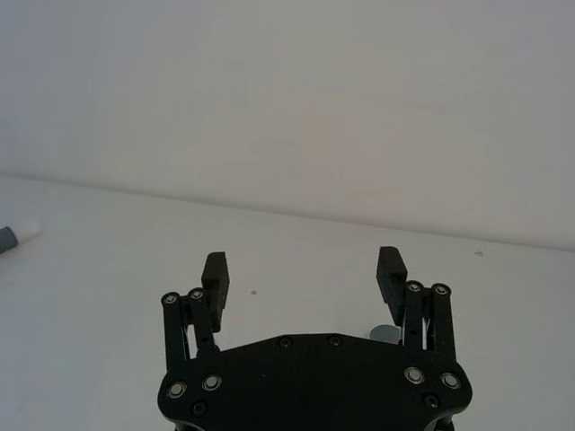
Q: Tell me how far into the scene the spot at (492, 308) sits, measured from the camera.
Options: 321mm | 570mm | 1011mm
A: 321mm
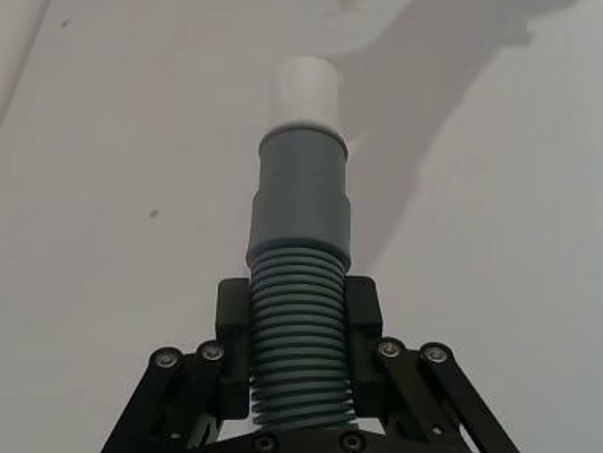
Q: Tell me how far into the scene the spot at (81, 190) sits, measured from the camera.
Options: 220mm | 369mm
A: 369mm
